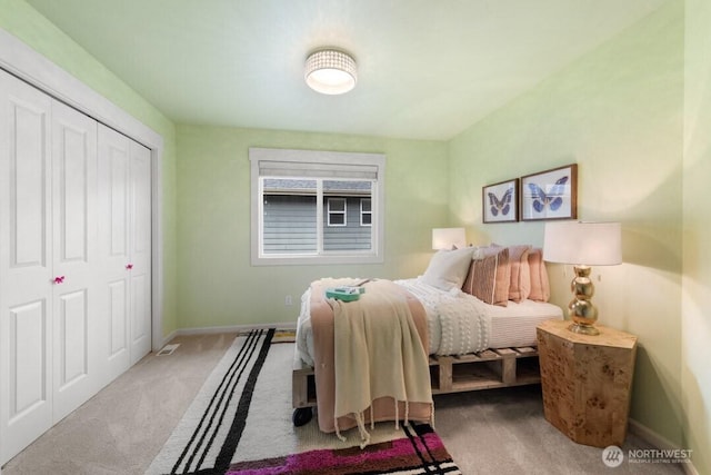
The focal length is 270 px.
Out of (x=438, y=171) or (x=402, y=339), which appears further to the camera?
(x=438, y=171)

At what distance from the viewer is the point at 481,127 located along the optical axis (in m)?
3.09

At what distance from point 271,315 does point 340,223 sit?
1501 mm

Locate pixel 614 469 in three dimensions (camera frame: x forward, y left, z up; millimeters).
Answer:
(1392, -1338, -1197)

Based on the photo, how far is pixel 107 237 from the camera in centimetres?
217

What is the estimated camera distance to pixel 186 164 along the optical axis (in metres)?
3.22

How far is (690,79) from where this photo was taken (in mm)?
1390

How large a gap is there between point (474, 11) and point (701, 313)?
196cm

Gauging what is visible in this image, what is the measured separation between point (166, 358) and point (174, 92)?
8.24 ft

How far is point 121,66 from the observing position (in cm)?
209

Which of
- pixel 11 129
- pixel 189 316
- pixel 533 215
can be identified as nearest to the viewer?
pixel 11 129

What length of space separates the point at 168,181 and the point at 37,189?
57.9 inches

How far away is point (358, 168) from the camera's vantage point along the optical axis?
3596 millimetres

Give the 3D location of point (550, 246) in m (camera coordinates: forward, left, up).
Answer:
(1.67, -1.21, -0.06)

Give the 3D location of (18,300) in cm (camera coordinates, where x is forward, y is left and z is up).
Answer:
(149, 186, -35)

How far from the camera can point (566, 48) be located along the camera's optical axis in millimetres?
1870

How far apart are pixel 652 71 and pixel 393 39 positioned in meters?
1.51

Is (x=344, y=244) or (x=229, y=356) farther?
(x=344, y=244)

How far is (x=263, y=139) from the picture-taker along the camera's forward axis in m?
3.37

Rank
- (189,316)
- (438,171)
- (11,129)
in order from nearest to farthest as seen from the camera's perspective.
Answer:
(11,129), (189,316), (438,171)

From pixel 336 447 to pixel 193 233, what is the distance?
2821 mm

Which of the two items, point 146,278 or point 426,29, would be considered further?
point 146,278

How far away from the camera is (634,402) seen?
165cm
